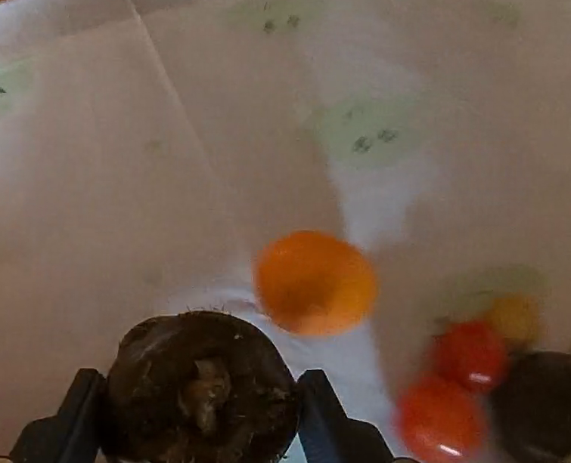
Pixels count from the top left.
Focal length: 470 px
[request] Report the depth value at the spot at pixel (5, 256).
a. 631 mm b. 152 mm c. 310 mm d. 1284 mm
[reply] b. 152 mm
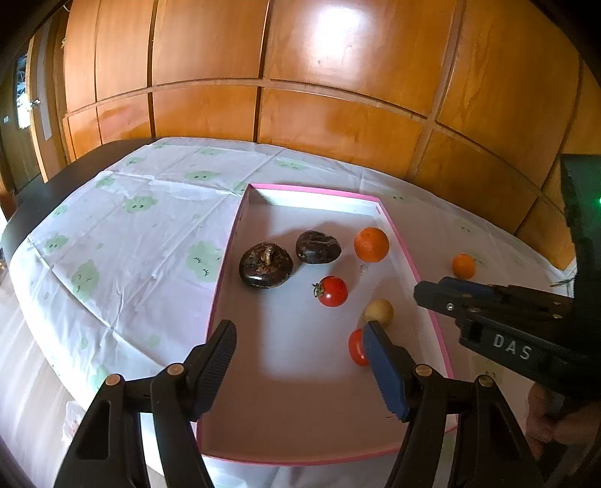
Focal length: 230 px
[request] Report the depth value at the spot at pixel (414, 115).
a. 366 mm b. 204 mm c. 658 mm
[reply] a. 366 mm
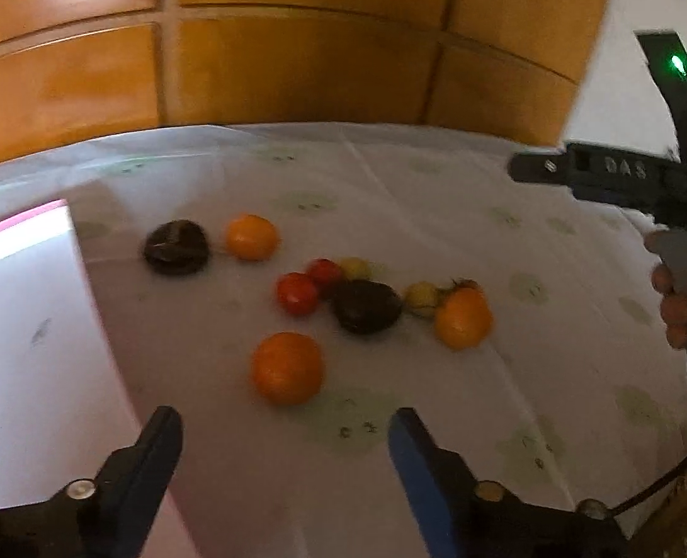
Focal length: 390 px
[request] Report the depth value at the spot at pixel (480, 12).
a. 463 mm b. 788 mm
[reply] a. 463 mm
